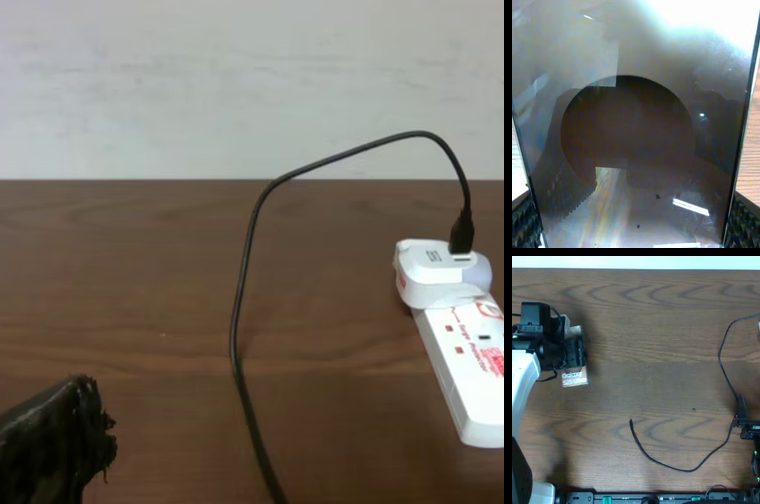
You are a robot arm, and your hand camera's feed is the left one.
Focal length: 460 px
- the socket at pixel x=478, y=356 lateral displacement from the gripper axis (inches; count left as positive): -4
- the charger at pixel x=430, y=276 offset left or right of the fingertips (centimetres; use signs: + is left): -8
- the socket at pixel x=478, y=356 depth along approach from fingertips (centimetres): 18
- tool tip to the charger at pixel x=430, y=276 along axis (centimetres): 23
